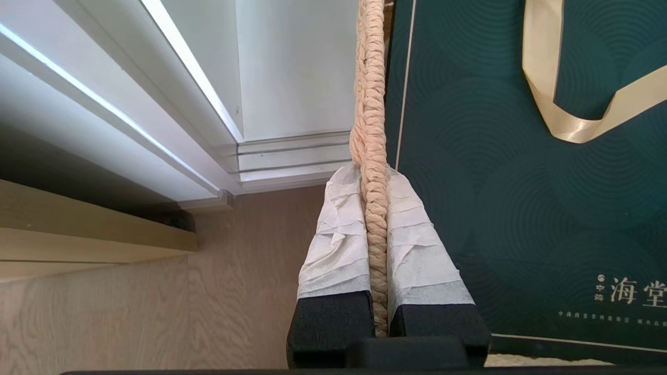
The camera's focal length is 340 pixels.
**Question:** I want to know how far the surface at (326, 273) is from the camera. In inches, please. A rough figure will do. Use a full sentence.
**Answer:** From the lens, the surface at (326, 273) is about 4in away.

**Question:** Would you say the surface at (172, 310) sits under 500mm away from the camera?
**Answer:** no

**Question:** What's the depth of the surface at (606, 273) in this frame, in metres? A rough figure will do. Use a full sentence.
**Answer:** The surface at (606, 273) lies at roughly 0.20m from the camera.

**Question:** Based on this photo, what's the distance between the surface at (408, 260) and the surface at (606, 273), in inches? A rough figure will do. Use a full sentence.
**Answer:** In the real scene, the surface at (408, 260) and the surface at (606, 273) are separated by 7in, point to point.

